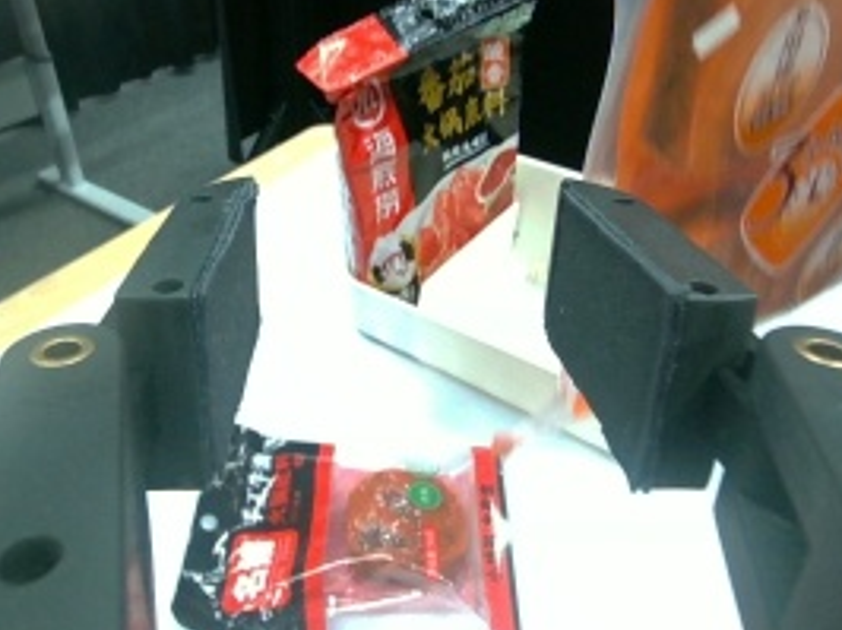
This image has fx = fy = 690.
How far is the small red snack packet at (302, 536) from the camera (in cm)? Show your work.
Actual size ~ 14.8 cm
Endpoints: (191, 536), (501, 536)
Size in the image = 501 - 191 = 310 px
Depth = focal length * actual size / size in the image = 690 * 14.8 / 310 = 32.9 cm
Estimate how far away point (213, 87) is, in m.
2.615
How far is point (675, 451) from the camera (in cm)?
8.2
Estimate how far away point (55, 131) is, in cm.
183.8
